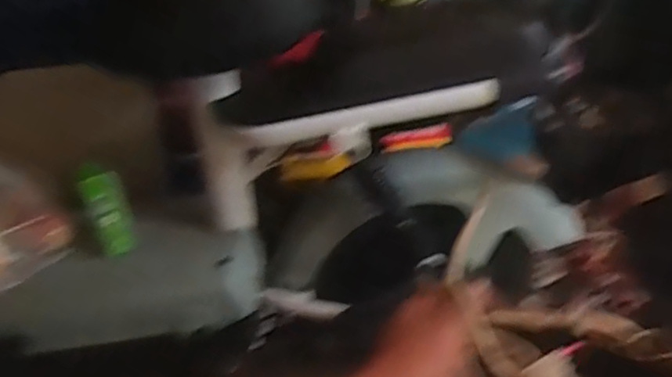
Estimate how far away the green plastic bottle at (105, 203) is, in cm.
86.8
